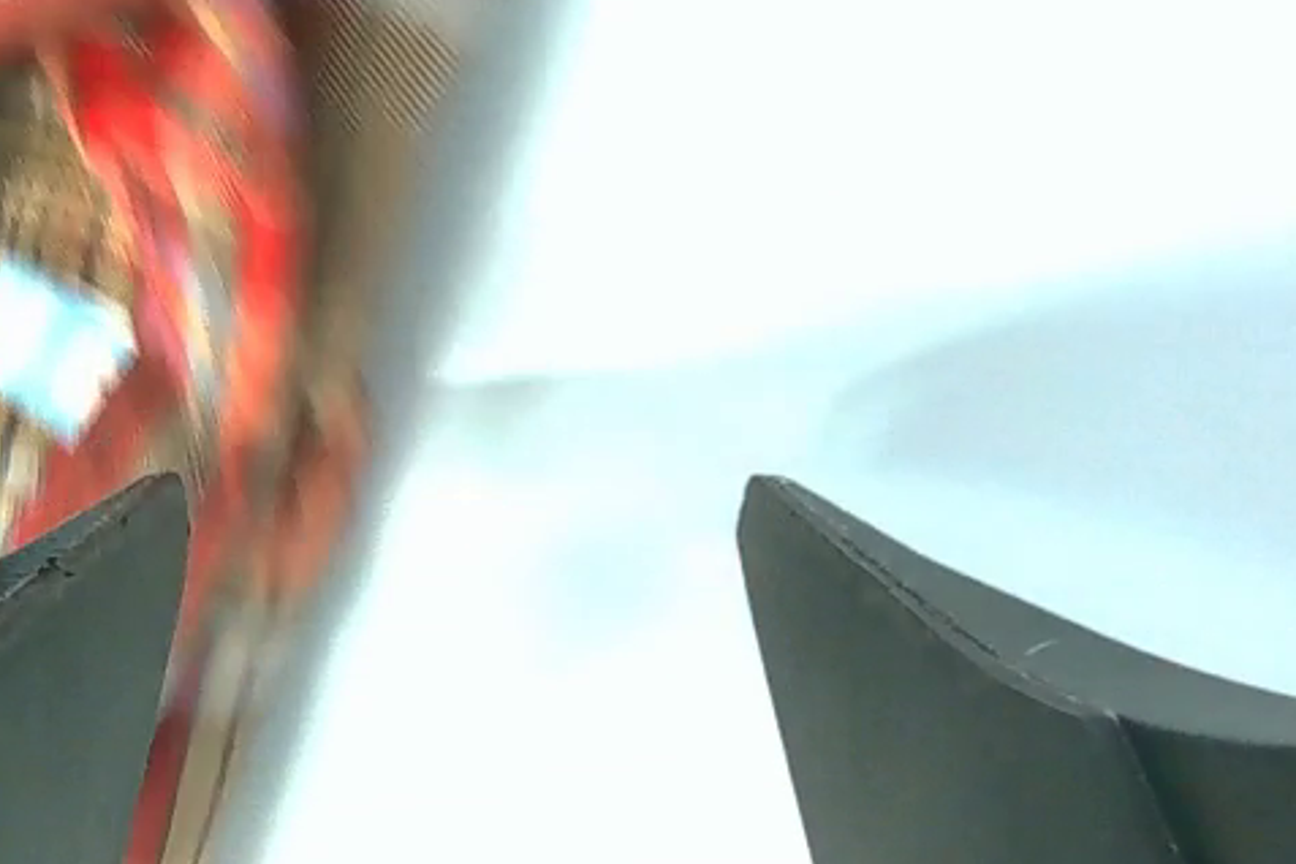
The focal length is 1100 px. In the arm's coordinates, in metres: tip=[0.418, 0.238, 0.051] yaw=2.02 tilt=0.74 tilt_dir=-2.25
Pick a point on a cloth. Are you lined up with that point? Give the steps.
Cloth: pixel (58, 31)
Where the gripper would land, going straight down: (560, 405)
Offset right in the picture: about -0.063 m
Offset up in the picture: about 0.059 m
Picture right, in the arm's axes = (cos(yaw), sin(yaw)) = (cos(2.02), sin(2.02)) = (-0.434, 0.901)
Picture up, in the arm's axes = (-sin(yaw), cos(yaw)) = (-0.901, -0.434)
Move = offset right * picture right + offset up * picture up = -0.063 * (-0.434, 0.901) + 0.059 * (-0.901, -0.434) = (-0.026, -0.082) m
Goal = tip + move = (0.418, 0.238) + (-0.026, -0.082) = (0.392, 0.156) m
Length of the move = sqrt((-0.026)^2 + (-0.082)^2) = 0.086 m
Lined up (within 0.02 m)? 0.086 >= 0.02, so no
